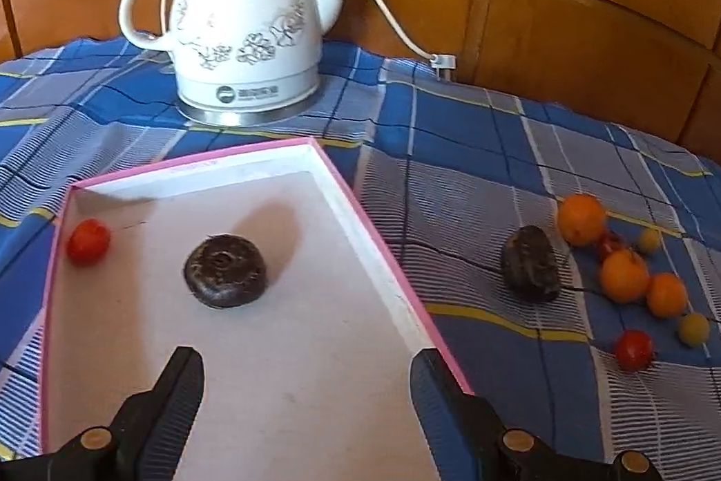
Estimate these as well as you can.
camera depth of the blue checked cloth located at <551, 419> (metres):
0.184
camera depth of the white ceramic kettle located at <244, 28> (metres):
0.324
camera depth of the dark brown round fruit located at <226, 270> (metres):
0.225
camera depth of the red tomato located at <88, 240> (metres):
0.246
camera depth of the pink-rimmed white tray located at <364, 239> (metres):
0.248
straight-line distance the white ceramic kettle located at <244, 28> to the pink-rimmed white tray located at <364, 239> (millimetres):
213
